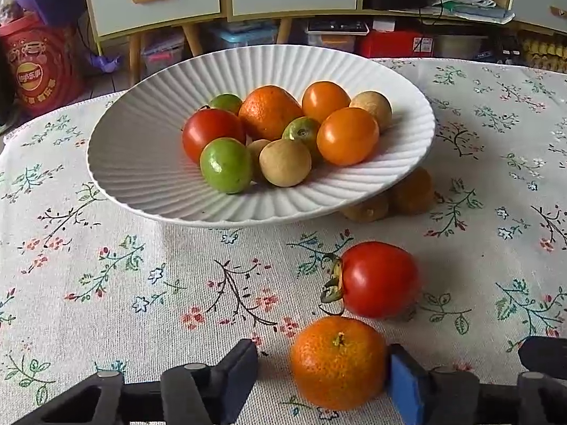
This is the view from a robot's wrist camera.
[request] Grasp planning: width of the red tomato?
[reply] To grasp the red tomato, the gripper must open about 0.034 meters.
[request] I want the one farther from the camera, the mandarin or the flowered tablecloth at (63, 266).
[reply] Comparing the flowered tablecloth and the mandarin, the more distant object is the flowered tablecloth.
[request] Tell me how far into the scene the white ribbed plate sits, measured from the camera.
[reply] The white ribbed plate has a depth from the camera of 0.206 meters.
